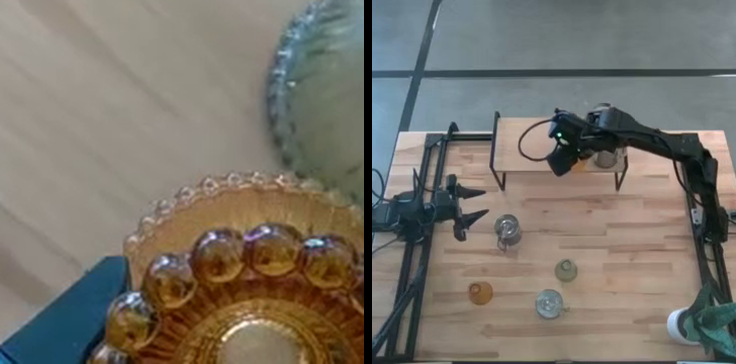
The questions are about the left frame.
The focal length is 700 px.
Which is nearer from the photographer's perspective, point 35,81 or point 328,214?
point 328,214

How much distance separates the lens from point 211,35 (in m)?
0.192

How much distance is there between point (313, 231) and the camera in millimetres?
78

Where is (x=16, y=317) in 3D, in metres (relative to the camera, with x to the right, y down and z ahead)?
(-0.077, 0.063, 0.326)

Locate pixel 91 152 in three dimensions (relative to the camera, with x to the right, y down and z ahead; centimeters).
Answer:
(-2.4, -0.8, 18.7)

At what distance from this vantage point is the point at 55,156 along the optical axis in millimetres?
187

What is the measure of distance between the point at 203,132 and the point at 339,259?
0.119m

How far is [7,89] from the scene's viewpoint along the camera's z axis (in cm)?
18.9

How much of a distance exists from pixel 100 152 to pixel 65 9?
0.133ft

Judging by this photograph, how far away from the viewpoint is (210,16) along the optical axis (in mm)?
192

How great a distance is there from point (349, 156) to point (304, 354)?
105mm

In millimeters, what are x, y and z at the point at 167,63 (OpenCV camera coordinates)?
(-4, -32, 190)

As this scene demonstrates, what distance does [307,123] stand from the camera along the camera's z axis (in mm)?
178

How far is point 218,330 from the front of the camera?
7.6 centimetres

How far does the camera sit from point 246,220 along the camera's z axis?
0.081 meters

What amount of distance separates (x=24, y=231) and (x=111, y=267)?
0.093m

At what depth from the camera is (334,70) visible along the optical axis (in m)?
0.170
